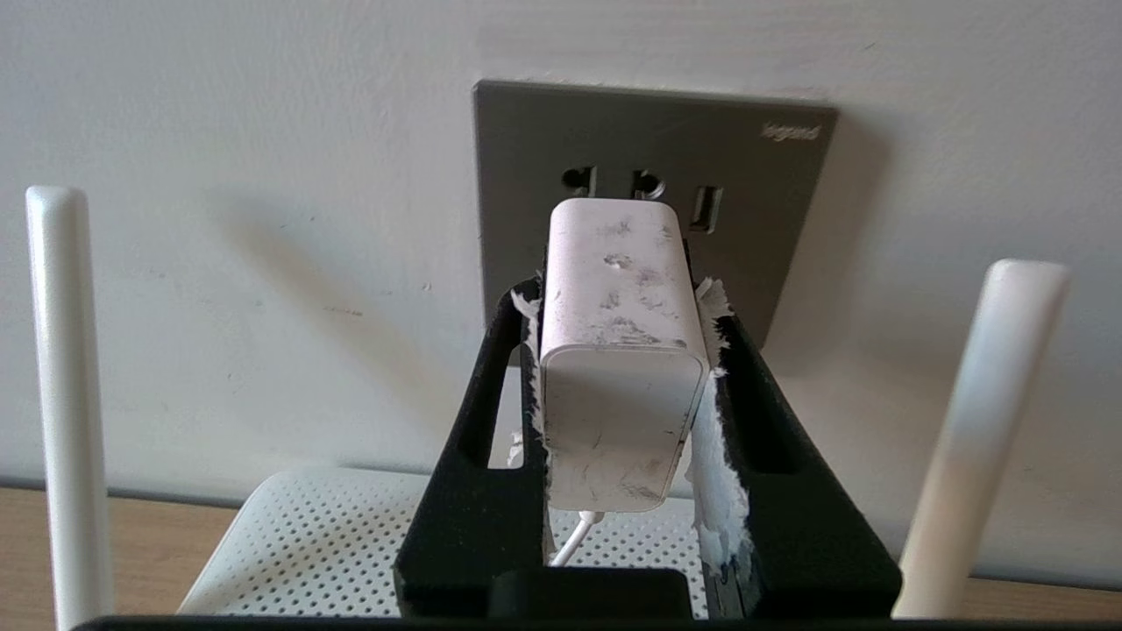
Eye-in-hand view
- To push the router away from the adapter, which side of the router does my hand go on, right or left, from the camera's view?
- right
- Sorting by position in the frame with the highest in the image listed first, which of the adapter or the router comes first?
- the adapter
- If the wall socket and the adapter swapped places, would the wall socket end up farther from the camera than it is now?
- no
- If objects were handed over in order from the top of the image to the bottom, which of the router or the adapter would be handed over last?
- the router
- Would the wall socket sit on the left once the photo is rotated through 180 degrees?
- yes
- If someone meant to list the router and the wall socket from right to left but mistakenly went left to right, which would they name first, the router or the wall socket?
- the router
